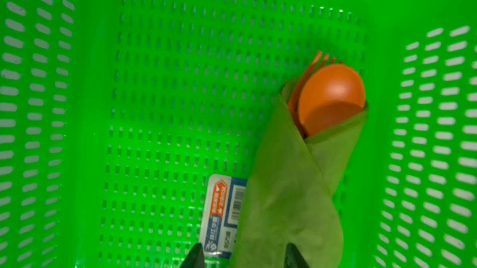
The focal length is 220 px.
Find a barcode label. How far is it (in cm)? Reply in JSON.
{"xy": [237, 189], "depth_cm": 14.8}
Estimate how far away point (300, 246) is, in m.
0.11
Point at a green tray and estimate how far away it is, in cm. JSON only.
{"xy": [122, 56], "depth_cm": 14.0}
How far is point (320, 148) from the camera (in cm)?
12.1
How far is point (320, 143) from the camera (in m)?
0.12
